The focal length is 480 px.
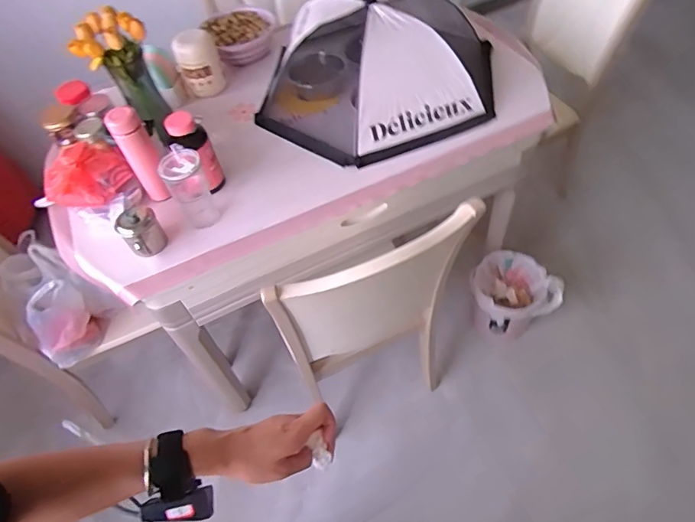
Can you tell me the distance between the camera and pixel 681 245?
1.902m

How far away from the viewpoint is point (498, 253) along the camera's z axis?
5.105 ft

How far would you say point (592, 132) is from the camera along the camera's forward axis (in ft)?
6.568

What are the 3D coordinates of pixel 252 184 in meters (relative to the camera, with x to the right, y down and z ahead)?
(-0.228, -0.185, 1.154)

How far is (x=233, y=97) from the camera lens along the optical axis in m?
1.319

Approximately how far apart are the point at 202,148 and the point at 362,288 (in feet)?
1.469

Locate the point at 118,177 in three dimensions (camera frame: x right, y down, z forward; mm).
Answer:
(-507, -183, 1061)

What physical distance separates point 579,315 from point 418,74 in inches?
53.92

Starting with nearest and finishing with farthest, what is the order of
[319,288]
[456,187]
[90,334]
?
[319,288], [456,187], [90,334]

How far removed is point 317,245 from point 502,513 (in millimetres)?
873

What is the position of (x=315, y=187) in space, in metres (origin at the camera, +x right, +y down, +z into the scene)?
(-0.074, -0.168, 1.101)

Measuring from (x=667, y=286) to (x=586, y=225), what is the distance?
37.6cm

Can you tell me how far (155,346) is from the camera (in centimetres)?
171.4

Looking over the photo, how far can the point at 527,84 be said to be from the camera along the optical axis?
119.7 centimetres

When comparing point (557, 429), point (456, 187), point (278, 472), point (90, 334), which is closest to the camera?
point (278, 472)

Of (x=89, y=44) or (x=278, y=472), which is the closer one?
(x=278, y=472)

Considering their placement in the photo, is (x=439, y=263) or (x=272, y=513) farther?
(x=272, y=513)

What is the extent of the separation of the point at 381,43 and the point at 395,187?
1.053 ft

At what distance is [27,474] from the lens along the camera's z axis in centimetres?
43.8

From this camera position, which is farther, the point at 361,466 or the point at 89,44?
the point at 361,466

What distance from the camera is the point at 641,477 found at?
166.2cm

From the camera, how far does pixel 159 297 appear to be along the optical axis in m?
1.015

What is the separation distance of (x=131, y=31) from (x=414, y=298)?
0.847 metres
